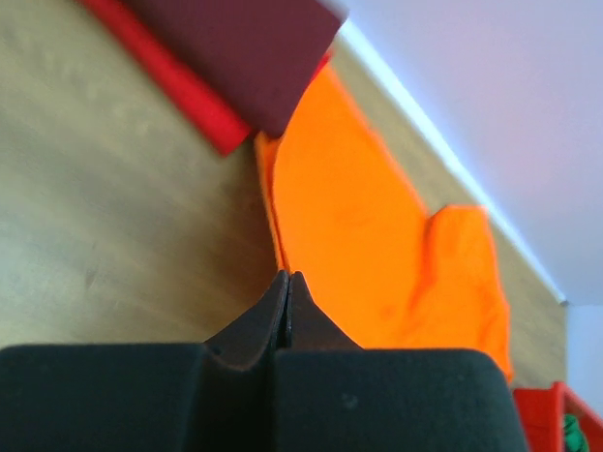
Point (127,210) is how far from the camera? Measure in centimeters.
Somewhere near 29.7 centimeters.
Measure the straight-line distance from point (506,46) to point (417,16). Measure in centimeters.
12.5 centimeters
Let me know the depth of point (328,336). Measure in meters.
About 0.084 meters from the camera.
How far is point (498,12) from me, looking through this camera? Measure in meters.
Depth: 0.474 meters.
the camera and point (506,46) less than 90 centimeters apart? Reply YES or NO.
YES.
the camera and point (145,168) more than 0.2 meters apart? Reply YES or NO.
YES.
